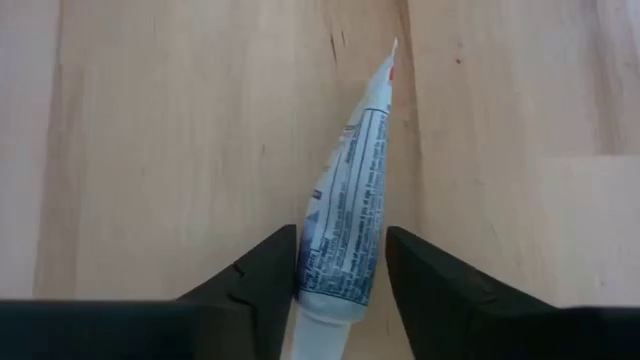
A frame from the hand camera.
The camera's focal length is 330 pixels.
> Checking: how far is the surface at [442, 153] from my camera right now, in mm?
The surface at [442, 153] sits about 121 millimeters away.
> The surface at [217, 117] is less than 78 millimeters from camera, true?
no
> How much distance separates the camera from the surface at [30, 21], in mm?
Maybe 124 millimeters.
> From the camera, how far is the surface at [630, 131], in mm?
It's roughly 125 millimeters from the lens.
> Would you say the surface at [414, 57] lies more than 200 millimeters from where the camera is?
no
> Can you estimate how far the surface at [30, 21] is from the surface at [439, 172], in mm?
Roughly 167 millimeters.
